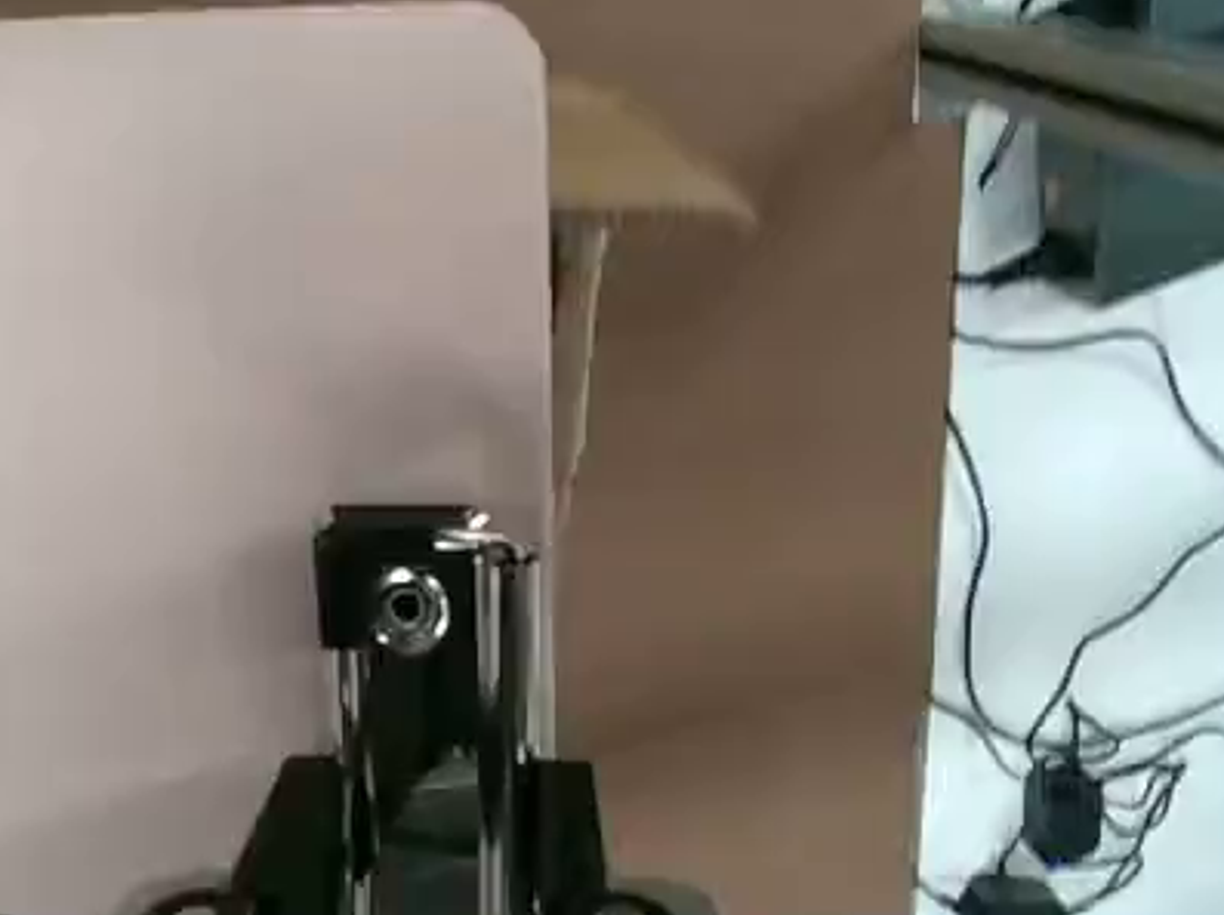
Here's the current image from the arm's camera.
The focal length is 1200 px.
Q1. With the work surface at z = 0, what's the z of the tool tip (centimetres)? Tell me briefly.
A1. I'd estimate 48.1 cm.

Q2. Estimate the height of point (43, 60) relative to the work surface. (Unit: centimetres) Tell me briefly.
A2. Its height is 43.0 cm.

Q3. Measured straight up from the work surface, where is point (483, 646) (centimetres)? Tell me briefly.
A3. Its height is 47.9 cm.

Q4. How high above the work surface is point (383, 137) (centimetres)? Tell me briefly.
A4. Its height is 44.7 cm.

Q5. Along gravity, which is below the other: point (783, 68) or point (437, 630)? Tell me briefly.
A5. It's point (783, 68).

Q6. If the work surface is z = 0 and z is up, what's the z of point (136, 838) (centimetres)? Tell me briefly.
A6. Its height is 46.1 cm.

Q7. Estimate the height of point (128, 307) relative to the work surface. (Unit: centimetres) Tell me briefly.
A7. It's 44.2 cm up.

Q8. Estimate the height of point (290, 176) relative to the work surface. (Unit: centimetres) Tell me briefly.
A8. Its height is 44.4 cm.

